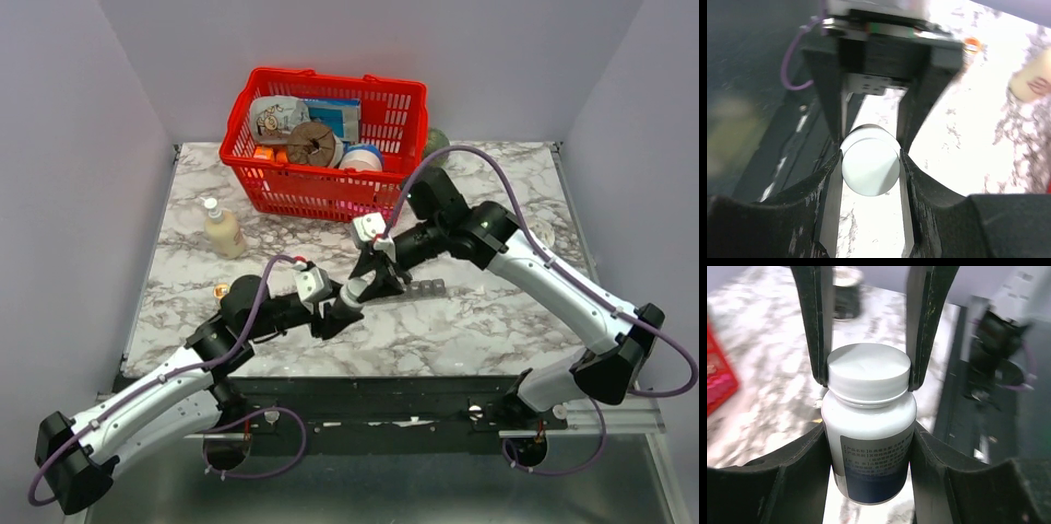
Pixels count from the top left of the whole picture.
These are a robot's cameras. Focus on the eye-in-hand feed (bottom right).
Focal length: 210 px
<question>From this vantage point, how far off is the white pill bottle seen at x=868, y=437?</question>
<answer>9.0 centimetres</answer>
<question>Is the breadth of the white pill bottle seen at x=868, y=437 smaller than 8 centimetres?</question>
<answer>yep</answer>
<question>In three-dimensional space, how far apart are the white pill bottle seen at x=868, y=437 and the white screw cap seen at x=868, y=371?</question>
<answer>2.8 centimetres</answer>
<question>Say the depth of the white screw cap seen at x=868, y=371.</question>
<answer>8.4 centimetres</answer>
